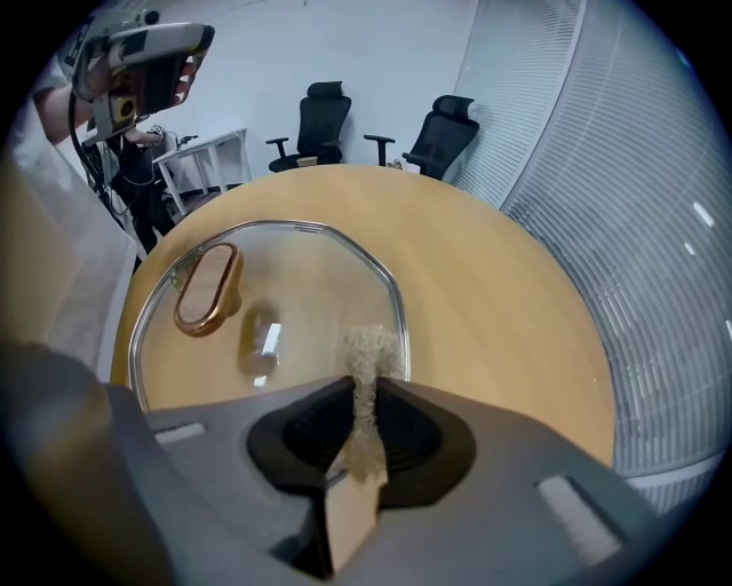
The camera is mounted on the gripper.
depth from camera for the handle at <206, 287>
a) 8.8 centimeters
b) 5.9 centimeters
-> a) 8.8 centimeters
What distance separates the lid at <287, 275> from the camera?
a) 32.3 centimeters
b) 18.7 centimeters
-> b) 18.7 centimeters
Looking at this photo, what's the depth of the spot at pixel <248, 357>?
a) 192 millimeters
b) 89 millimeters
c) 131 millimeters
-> c) 131 millimeters
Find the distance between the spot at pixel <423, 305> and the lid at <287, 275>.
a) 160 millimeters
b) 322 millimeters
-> a) 160 millimeters
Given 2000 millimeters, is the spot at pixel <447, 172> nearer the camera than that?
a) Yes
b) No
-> a) Yes
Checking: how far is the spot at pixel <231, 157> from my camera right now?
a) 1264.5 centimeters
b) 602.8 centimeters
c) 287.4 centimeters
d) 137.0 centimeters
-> d) 137.0 centimeters
